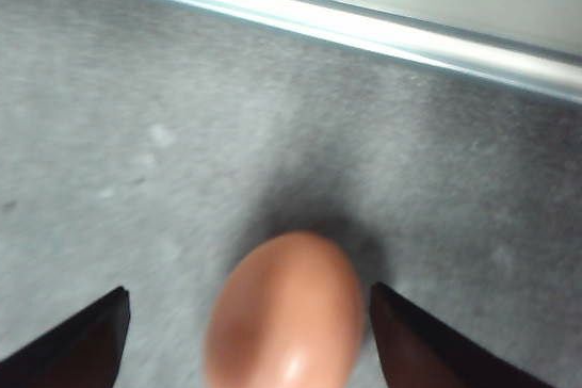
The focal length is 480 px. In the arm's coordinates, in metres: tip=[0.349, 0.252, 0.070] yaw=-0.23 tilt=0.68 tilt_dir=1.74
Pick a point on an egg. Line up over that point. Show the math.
Egg: at (286, 334)
Going straight down, the gripper lands at: (259, 300)
Error right in the picture ≈ 0.008 m
Error up in the picture ≈ -0.008 m
Picture right, in the arm's axes = (cos(yaw), sin(yaw)) = (cos(-0.23), sin(-0.23)) = (0.974, -0.228)
Picture up, in the arm's axes = (-sin(yaw), cos(yaw)) = (0.228, 0.974)
Move = error right × picture right + error up × picture up = 0.008 × (0.974, -0.228) + (-0.008) × (0.228, 0.974) = (0.006, -0.010) m
Target = tip + move = (0.349, 0.252) + (0.006, -0.010) = (0.355, 0.242) m
Length of the move = √(0.006² + (-0.010)²) = 0.012 m
Lined up before moving (within 0.02 m)? 0.012 < 0.02, so yes
